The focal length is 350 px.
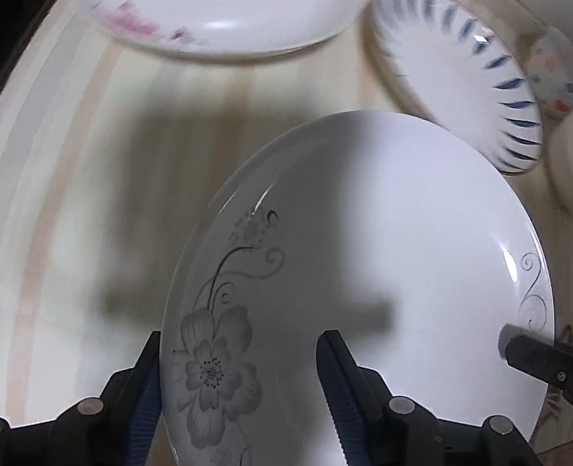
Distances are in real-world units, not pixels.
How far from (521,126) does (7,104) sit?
456 mm

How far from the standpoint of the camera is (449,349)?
180mm

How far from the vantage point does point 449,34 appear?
0.314 meters

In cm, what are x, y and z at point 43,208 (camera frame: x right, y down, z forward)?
(-14.4, -1.6, 17.3)

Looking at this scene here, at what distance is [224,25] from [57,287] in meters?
0.219

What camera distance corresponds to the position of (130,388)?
3.02 inches

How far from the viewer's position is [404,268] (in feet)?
0.579

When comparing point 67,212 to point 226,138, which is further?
point 226,138

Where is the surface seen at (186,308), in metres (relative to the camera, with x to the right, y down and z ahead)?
(-0.031, 0.023, 0.104)

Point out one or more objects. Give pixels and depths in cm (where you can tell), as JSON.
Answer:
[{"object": "small dotted bowl", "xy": [556, 75]}, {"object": "light striped tablecloth", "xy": [58, 201], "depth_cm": 17.7}, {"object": "blue-striped plate", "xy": [453, 75], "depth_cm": 29.6}]

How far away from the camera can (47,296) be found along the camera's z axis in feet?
0.540

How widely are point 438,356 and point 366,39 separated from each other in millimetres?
256

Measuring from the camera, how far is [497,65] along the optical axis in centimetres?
31.3

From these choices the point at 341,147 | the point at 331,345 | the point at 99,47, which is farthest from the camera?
the point at 99,47

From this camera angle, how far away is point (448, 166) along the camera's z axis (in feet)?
0.519

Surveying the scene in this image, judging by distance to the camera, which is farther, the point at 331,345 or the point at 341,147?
the point at 341,147

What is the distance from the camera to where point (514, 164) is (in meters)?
0.284

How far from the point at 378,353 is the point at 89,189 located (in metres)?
0.187
